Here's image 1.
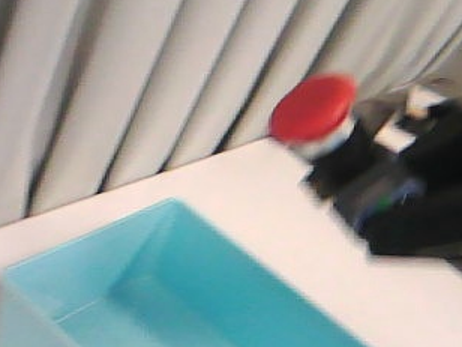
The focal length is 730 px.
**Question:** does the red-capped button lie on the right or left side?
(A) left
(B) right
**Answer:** (B)

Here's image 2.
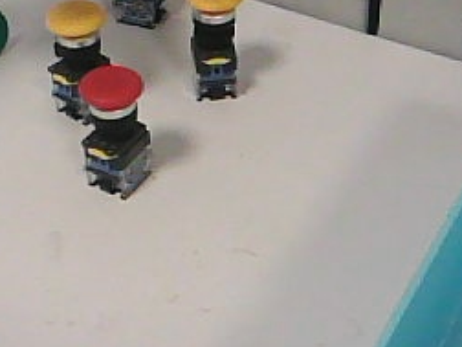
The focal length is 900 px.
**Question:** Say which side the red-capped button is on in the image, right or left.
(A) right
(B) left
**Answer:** (B)

